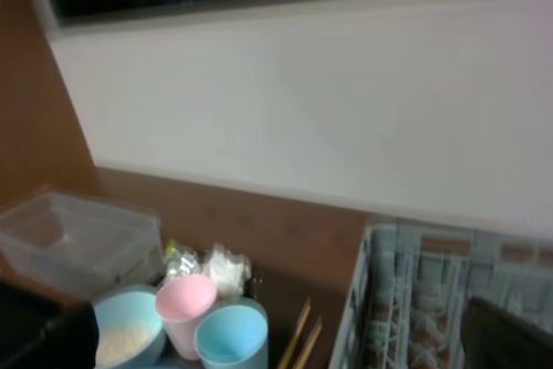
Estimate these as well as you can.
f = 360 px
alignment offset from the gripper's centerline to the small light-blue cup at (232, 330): 5.5 cm to the left; 23.8 cm down.
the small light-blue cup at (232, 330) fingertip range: 34.2 cm.
